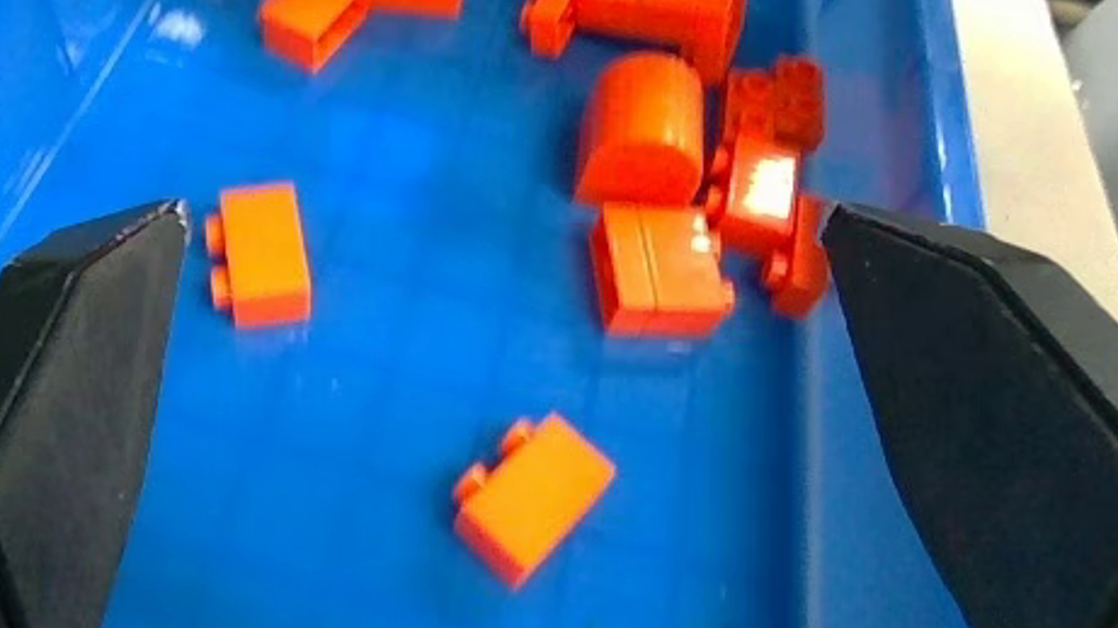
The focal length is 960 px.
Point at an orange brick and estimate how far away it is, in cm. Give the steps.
Position in the image: (517, 510)
Edges: (472, 550), (584, 438)
Size in pixels = √((584 - 472)² + (550 - 438)²) = 158 px
True size ≈ 3.2 cm
Distance = focal length · true size / size in pixels = 960 · 3.2 / 158 = 19.4 cm
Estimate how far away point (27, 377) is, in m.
0.066
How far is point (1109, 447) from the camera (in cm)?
6.2
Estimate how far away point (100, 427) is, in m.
0.076
